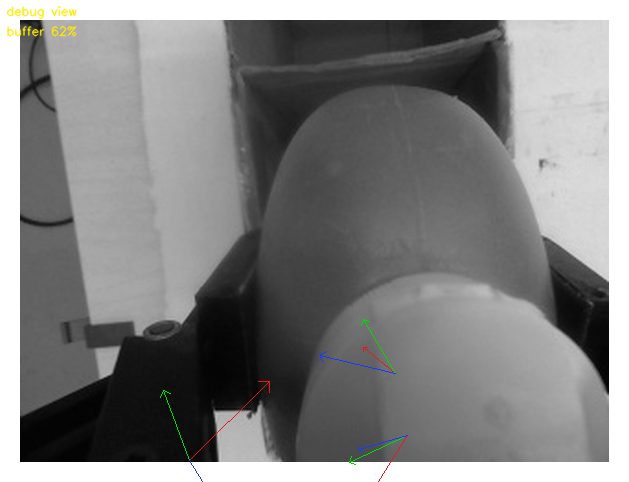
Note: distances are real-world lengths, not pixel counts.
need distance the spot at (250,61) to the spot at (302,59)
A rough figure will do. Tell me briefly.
Straight line: 15 cm.
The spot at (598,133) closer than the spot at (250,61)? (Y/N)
N.
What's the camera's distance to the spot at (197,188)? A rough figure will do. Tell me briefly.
33 cm or so.
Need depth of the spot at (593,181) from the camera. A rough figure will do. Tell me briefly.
Its depth is about 28 cm.
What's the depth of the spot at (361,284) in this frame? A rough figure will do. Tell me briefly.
About 7 cm.
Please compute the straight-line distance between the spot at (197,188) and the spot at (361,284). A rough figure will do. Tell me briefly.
Just about 28 cm.
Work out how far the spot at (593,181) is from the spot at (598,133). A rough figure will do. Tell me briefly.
About 4 cm apart.
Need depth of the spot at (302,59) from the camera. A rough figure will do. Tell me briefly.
It's 30 cm away.
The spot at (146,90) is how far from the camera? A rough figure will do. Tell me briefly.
Estimated at 33 cm.
